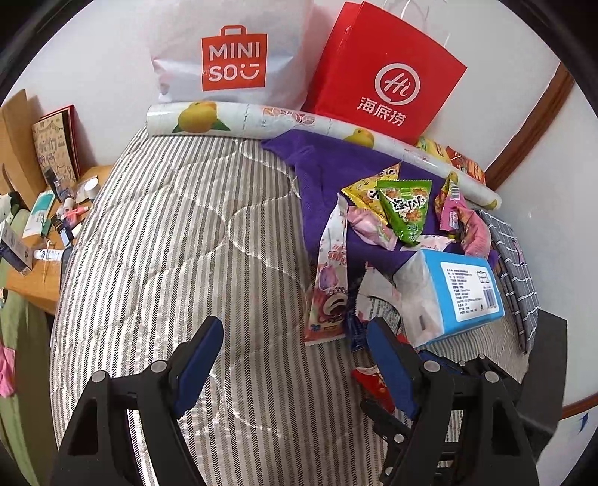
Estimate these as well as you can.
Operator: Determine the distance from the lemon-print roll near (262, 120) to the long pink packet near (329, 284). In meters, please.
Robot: Approx. 0.247 meters.
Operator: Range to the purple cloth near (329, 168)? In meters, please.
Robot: Approx. 0.315 meters.
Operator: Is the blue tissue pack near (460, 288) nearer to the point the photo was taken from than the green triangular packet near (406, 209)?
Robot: Yes.
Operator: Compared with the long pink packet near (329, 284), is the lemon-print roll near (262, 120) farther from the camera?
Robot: Yes.
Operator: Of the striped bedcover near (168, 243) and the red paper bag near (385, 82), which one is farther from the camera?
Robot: The red paper bag.
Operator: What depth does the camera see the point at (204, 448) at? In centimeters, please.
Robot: Approx. 11.8 centimeters.
